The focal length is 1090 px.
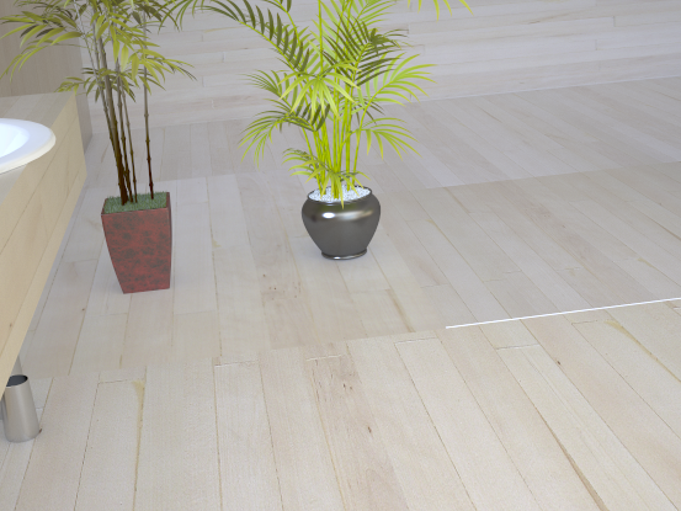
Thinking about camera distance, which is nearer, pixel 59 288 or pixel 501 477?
pixel 501 477

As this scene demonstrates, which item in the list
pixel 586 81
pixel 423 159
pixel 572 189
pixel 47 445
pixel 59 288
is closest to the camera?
pixel 47 445

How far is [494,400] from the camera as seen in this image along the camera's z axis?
247 centimetres

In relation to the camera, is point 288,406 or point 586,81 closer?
point 288,406

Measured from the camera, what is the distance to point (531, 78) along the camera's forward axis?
305 inches

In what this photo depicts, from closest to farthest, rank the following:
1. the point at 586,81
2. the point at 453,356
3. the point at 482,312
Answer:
1. the point at 453,356
2. the point at 482,312
3. the point at 586,81

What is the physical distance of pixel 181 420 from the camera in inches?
98.5

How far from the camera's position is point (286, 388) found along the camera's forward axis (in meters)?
2.62

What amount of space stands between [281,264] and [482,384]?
3.78ft

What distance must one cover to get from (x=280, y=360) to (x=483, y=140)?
12.4ft

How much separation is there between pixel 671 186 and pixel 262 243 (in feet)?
7.35

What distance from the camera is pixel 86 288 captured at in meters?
3.46

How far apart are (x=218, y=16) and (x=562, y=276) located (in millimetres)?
4084

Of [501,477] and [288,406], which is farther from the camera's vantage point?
[288,406]

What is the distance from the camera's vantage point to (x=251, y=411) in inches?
99.0

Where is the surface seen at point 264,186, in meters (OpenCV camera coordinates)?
(-0.32, -0.29, 4.56)

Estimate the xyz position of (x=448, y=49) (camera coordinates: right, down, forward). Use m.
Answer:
(0.76, -1.44, 7.62)

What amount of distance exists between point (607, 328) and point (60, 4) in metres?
1.81

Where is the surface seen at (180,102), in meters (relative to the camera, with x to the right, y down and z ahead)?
(-1.09, -1.05, 7.48)

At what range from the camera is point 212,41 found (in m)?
7.39

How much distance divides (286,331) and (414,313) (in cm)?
36

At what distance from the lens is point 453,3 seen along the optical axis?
7525 mm

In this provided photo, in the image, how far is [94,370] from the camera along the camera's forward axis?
9.26 feet
